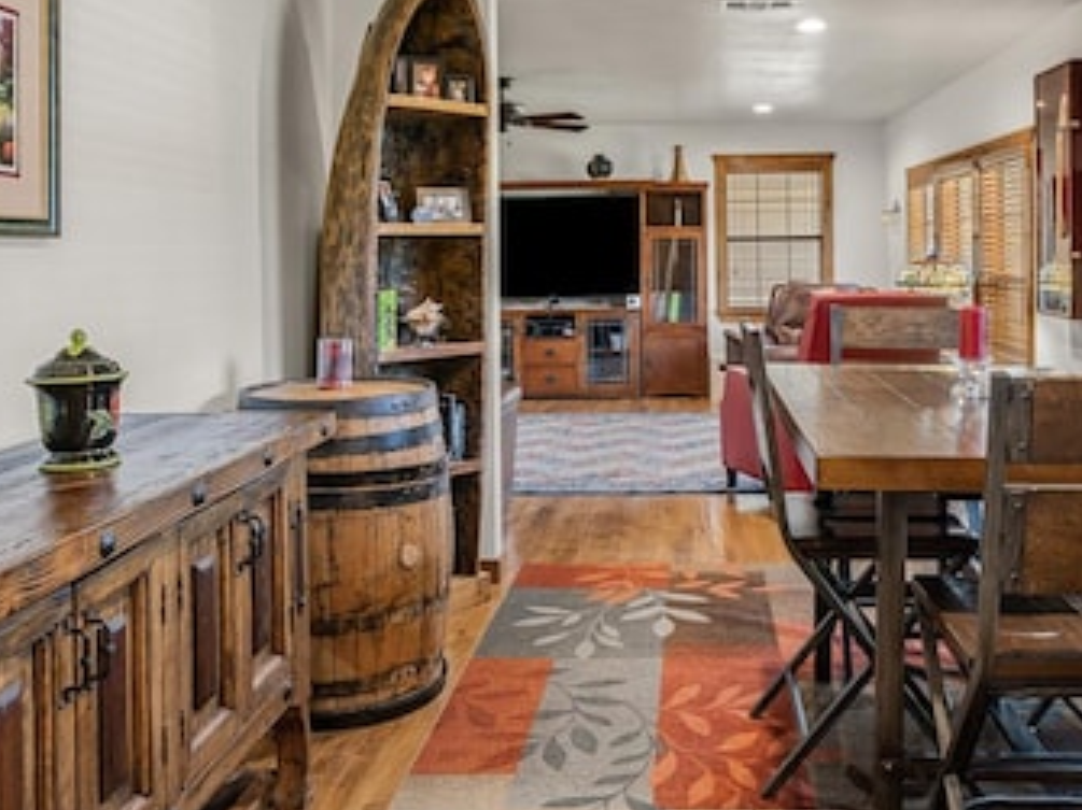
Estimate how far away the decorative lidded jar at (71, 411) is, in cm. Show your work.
Edges: (77, 328), (77, 474)
Actual size: about 24.6 cm
Size in pixels = 474 - 328 = 146 px
Focal length: about 1050 px
Distance = focal length * actual size / size in pixels = 1050 * 24.6 / 146 = 176.9 cm
